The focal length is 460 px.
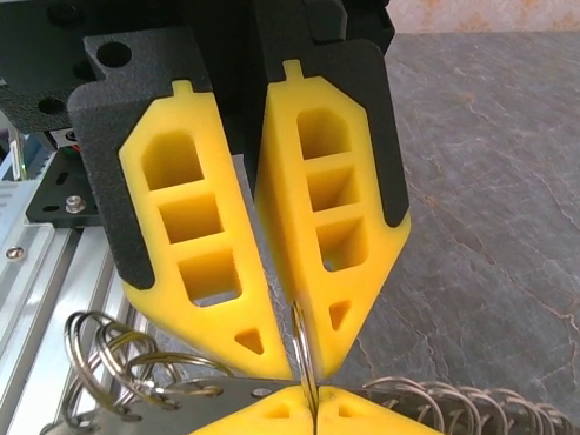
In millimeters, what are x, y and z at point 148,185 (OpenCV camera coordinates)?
(-27, -6, 90)

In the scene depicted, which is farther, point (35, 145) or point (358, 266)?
point (35, 145)

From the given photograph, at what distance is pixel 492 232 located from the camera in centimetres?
31.7

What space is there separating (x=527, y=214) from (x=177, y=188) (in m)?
0.31

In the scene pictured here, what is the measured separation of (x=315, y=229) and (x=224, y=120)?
56mm

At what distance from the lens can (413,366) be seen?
9.50 inches

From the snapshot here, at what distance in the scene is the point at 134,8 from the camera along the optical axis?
0.10 metres

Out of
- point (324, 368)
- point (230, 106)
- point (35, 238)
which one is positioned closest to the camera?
point (324, 368)

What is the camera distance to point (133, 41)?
9.4 centimetres

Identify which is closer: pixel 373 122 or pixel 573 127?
pixel 373 122

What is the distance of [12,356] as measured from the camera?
0.26 meters

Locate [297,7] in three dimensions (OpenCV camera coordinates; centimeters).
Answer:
(0.2, -4.4, 9.9)

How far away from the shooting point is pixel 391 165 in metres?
0.10

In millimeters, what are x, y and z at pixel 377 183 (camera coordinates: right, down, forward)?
(19, -7, 99)

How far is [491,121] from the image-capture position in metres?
0.43

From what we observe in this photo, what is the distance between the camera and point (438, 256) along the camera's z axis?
0.986ft

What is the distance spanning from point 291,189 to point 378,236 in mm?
22

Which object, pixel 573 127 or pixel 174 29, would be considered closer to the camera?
pixel 174 29

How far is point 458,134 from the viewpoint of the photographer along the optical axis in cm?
41.1

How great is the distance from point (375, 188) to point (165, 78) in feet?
0.16

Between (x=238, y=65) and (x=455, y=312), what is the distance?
21.0 centimetres

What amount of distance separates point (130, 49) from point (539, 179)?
355 mm

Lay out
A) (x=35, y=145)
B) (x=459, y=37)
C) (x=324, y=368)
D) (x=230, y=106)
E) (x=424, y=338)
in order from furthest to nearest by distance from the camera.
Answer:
(x=459, y=37) > (x=35, y=145) > (x=424, y=338) > (x=230, y=106) > (x=324, y=368)
